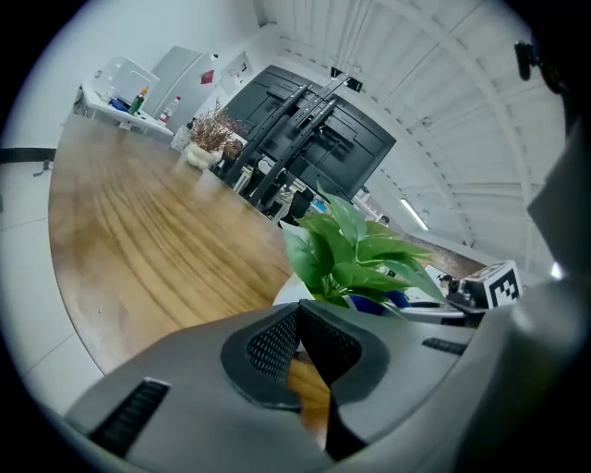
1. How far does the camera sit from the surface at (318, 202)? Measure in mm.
3363mm
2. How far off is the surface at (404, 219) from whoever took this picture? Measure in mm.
3452mm
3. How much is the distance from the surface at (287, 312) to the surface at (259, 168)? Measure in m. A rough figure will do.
1.87m
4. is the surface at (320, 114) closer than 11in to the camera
no
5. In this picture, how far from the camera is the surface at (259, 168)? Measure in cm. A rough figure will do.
165cm
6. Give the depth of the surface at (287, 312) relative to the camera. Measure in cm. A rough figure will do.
9cm
